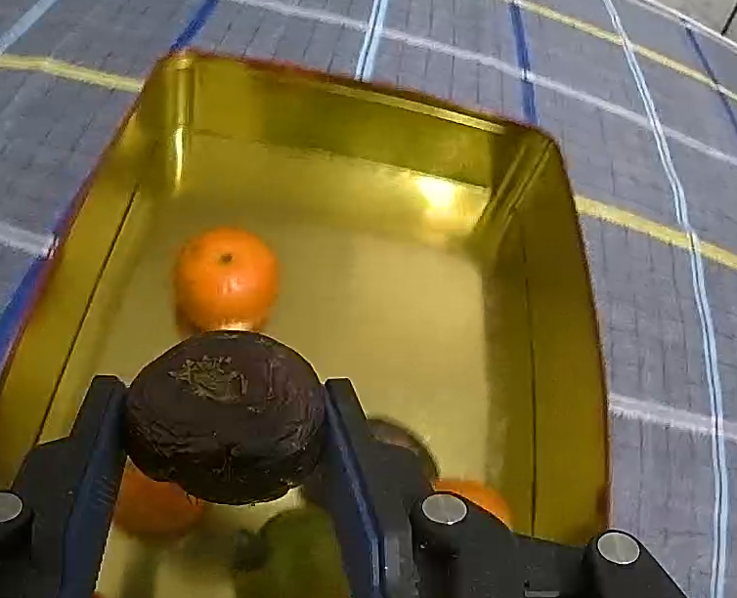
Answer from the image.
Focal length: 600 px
How far does the camera sit from the spot at x=551, y=81?
A: 18.1 centimeters
B: 36.9 centimeters
B: 36.9 centimeters
How far is the spot at x=128, y=553 from me, looking through this camera?
A: 26.2 centimeters
B: 16.5 centimeters
B: 16.5 centimeters
Range to the spot at x=133, y=260?
A: 34.3 centimeters
B: 14.2 centimeters
C: 9.1 centimeters
D: 22.1 centimeters
D: 22.1 centimeters
Depth of the spot at x=682, y=422 from the viewer?
A: 5.5 centimeters
B: 24.9 centimeters
C: 11.7 centimeters
B: 24.9 centimeters
Which is closer: the spot at x=2, y=266, the spot at x=417, y=181?
A: the spot at x=417, y=181
B: the spot at x=2, y=266
B: the spot at x=2, y=266
distance from camera to the spot at x=421, y=513?
A: 4.5 centimeters
B: 8.2 centimeters
C: 14.8 centimeters
D: 26.8 centimeters
B: 8.2 centimeters
how far apart the spot at x=2, y=266 and the spot at x=128, y=553
A: 12.5 centimeters
B: 27.3 centimeters
A: 12.5 centimeters
